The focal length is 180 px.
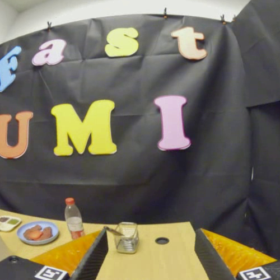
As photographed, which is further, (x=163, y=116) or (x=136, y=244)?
(x=163, y=116)

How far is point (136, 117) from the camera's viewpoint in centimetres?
92.1

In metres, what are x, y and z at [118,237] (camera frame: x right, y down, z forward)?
(-0.085, 0.393, 0.551)

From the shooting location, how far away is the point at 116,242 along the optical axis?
54.8 centimetres

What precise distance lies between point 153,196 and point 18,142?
0.882 metres

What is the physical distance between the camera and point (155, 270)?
0.414 m

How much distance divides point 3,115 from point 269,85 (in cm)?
151.9

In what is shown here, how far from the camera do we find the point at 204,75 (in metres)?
0.866

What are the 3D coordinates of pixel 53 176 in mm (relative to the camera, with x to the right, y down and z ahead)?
(-496, 225, 922)

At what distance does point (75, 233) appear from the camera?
56.7 centimetres

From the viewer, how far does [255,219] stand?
0.688 metres

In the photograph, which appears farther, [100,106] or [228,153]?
[100,106]

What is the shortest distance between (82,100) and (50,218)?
32.17 inches

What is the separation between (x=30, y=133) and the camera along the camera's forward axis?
0.934 meters

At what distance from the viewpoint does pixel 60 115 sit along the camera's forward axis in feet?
3.069

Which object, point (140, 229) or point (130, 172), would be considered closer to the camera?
point (140, 229)

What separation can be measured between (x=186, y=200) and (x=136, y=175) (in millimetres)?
315

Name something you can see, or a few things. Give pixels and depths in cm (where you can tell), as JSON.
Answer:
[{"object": "red cap", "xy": [70, 201], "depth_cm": 58.8}, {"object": "glass jar", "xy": [126, 237]}, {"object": "small divided tray", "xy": [6, 222]}, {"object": "blue plate", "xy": [38, 233], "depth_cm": 59.3}]
